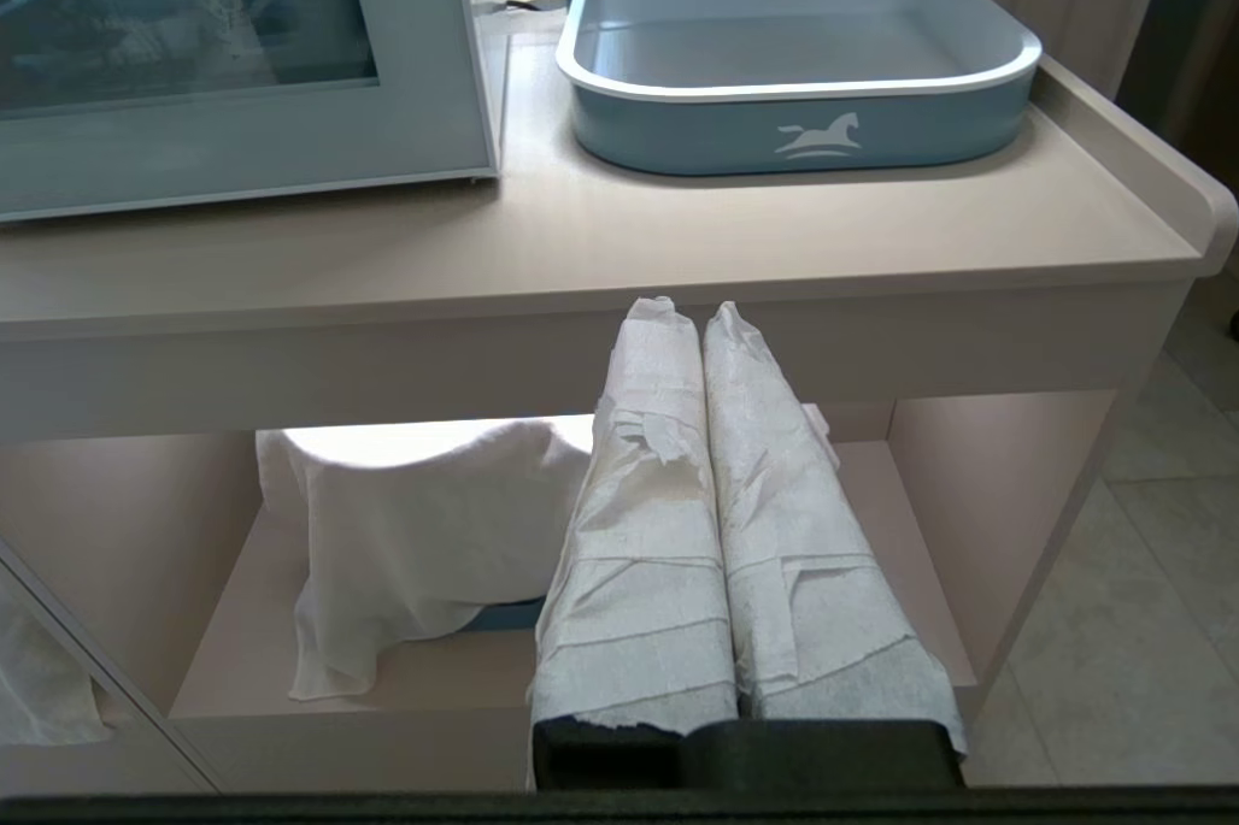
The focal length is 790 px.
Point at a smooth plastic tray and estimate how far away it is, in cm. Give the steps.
Position in the image: (794, 121)
Edges: (565, 78), (1039, 55)
Size in the image = sqrt((1039 - 565)^2 + (78 - 55)^2) = 475 px
Actual size ≈ 32.0 cm
Depth = focal length * actual size / size in the image = 790 * 32.0 / 475 = 53.2 cm
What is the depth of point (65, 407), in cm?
49.7
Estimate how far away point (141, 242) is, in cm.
50.3
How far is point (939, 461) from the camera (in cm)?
84.6
